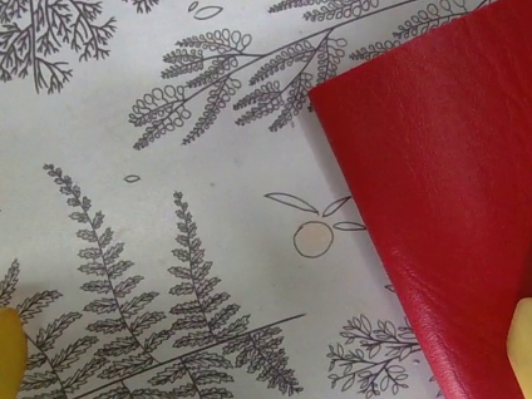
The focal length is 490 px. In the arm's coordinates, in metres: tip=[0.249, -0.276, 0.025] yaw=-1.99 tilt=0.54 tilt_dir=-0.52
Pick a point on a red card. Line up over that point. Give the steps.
Red card: pixel (494, 141)
Spot straight below the gripper: (264, 313)
Error right in the picture ~ 0.045 m
Error up in the picture ~ 0.036 m
Picture right, in the arm's axes = (cos(yaw), sin(yaw)) = (cos(-1.99), sin(-1.99)) = (-0.407, -0.913)
Picture up, in the arm's axes = (-sin(yaw), cos(yaw)) = (0.913, -0.407)
Move = error right * picture right + error up * picture up = 0.045 * (-0.407, -0.913) + 0.036 * (0.913, -0.407) = (0.015, -0.056) m
Goal = tip + move = (0.249, -0.276) + (0.015, -0.056) = (0.264, -0.332) m
Length of the move = sqrt(0.015**2 + (-0.056)**2) = 0.058 m
Lined up before the move (within 0.02 m)? 0.058 >= 0.02, so no
